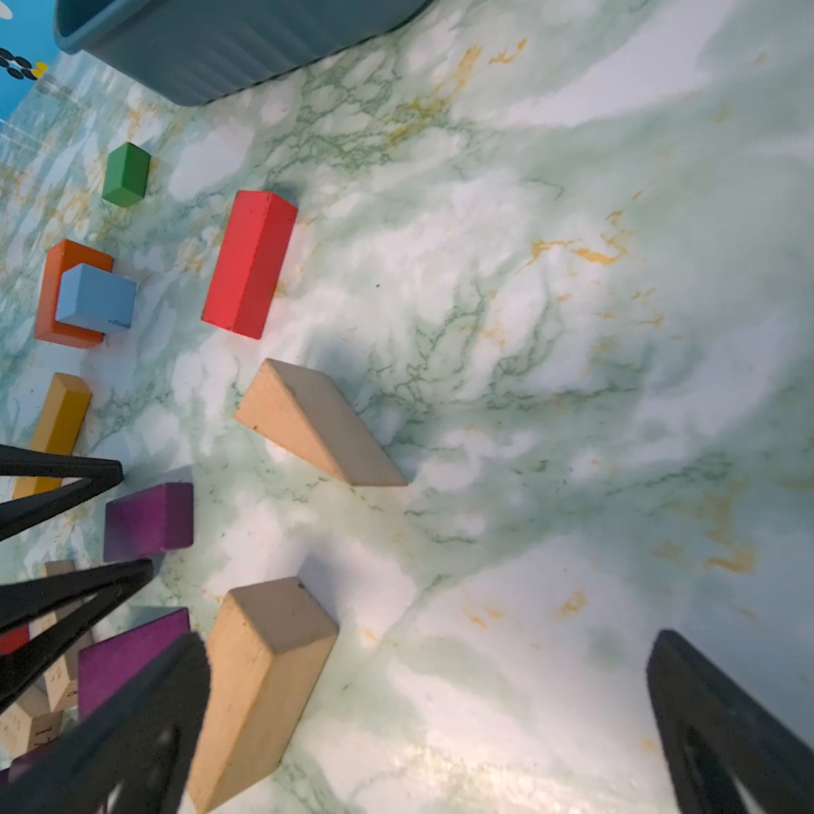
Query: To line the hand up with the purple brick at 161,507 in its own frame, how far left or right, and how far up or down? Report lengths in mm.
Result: You'd move 118 mm left and 48 mm down.
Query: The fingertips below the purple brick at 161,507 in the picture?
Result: Yes.
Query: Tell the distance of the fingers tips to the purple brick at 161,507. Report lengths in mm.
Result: About 164 mm straight-line.
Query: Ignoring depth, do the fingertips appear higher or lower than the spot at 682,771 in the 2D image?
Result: In the 2D image, the fingertips appear higher than the spot at 682,771.
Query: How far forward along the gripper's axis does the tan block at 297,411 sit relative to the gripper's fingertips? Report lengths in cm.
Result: Around 6.4 cm forward.
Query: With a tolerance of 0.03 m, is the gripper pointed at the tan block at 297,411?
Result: No.
